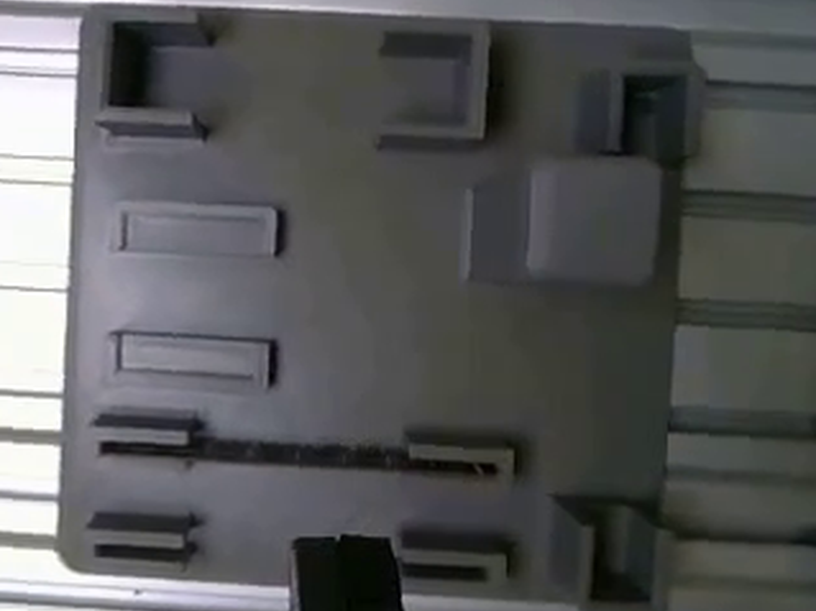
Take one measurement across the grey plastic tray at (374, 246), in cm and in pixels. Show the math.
True span ≈ 21.5 cm
Edge pixels: (72, 283), (675, 321)
Span in the image = √((675 - 72)² + (321 - 283)²) = 604 px
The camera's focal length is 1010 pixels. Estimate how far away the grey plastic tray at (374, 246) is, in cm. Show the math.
Depth = focal length · true span / span in the image = 1010 · 21.5 / 604 = 36.0 cm
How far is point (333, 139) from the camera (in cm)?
35.8
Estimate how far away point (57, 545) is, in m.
0.37
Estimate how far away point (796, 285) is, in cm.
36.0
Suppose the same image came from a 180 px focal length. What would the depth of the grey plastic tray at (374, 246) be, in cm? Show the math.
Depth = focal length · true span / span in the image = 180 · 21.5 / 604 = 6.4 cm
